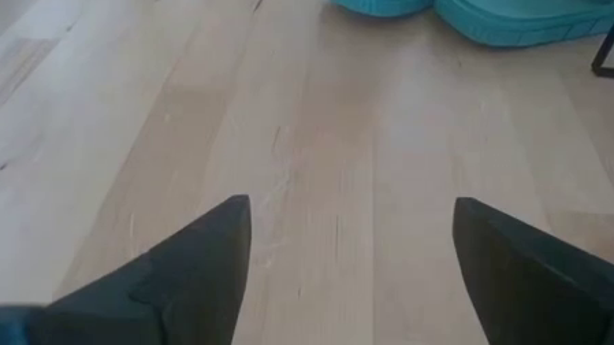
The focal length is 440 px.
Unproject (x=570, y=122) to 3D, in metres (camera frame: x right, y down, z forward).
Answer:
(0.176, -0.033, 0.292)

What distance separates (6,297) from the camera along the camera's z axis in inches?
8.04

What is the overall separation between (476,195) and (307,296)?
0.113 m

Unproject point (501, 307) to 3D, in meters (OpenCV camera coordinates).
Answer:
(0.038, 0.026, 0.087)

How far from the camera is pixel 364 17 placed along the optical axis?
0.379m

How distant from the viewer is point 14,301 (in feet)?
0.666

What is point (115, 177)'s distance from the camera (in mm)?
253

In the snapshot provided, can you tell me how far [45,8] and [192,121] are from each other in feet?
0.664

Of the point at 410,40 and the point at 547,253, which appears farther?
the point at 410,40

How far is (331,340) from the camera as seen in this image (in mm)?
194

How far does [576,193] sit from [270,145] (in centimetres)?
18.0

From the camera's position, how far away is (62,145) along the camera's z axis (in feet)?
0.882

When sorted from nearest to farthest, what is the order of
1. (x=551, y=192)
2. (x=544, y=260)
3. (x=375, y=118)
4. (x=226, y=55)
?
(x=544, y=260) → (x=551, y=192) → (x=375, y=118) → (x=226, y=55)

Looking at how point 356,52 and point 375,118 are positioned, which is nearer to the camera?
point 375,118

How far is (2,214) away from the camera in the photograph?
23.4 cm

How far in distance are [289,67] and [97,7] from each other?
186 mm

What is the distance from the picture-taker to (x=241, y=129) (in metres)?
0.282

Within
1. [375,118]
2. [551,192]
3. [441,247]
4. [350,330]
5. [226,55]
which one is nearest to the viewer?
[350,330]

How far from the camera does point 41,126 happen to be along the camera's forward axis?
279mm

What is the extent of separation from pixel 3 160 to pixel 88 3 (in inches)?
7.43

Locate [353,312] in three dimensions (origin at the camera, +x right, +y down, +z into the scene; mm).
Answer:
(21, 63, 203)

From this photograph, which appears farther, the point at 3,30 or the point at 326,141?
the point at 3,30

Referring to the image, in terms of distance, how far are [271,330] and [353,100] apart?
166 mm
